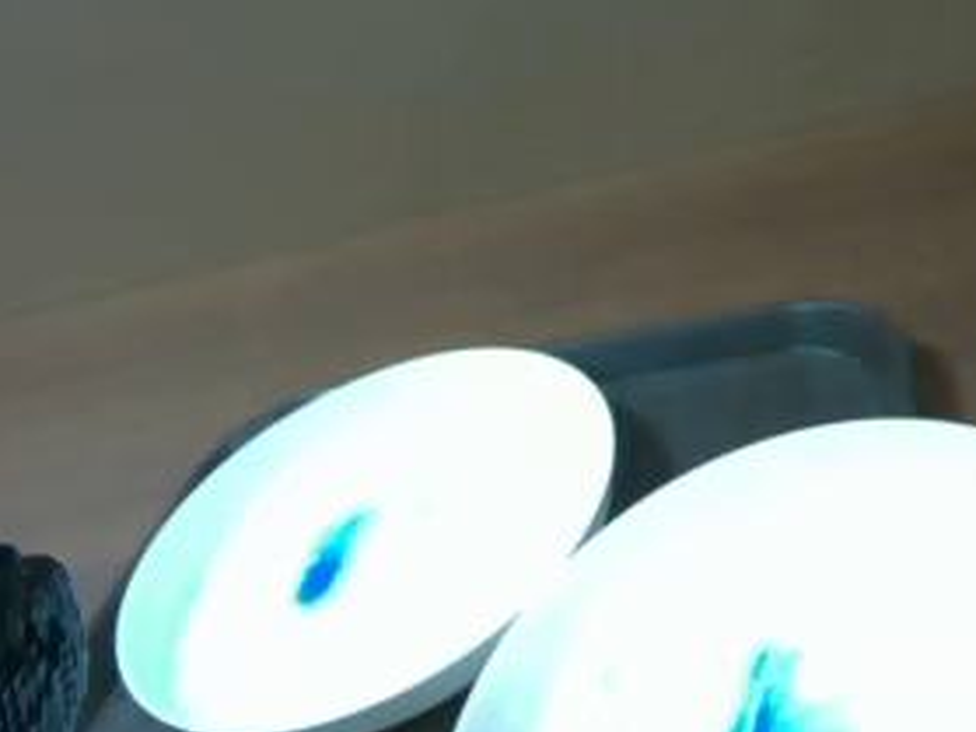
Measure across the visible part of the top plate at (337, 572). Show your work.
Physical span ≈ 17.6 cm
Opposite edges: (186, 730), (555, 361)
Span in the image = √((555 - 186)² + (730 - 361)²) = 522 px
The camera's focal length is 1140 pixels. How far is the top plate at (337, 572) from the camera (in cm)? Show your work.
Distance from the camera = focal length · physical span / span in the image = 1140 · 17.6 / 522 = 38.4 cm
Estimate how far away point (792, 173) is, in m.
0.581
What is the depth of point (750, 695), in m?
0.303
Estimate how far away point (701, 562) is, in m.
0.334
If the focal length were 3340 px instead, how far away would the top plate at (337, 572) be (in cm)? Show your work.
Distance from the camera = focal length · physical span / span in the image = 3340 · 17.6 / 522 = 112.6 cm
